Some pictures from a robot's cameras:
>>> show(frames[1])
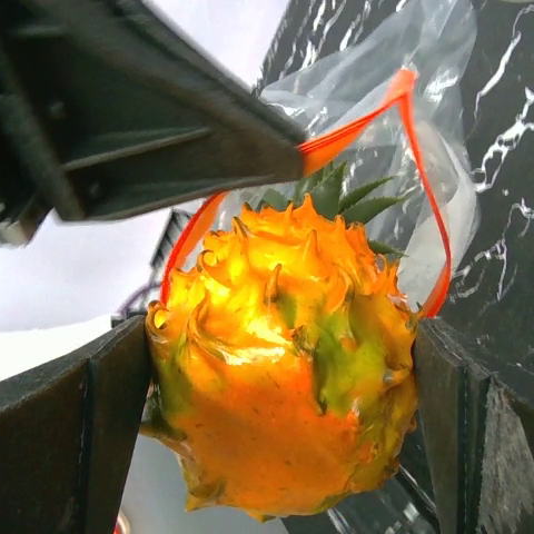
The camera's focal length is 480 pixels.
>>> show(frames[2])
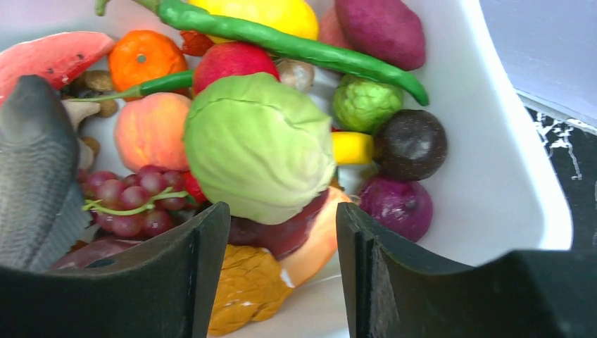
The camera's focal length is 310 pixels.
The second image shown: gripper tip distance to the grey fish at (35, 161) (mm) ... 185
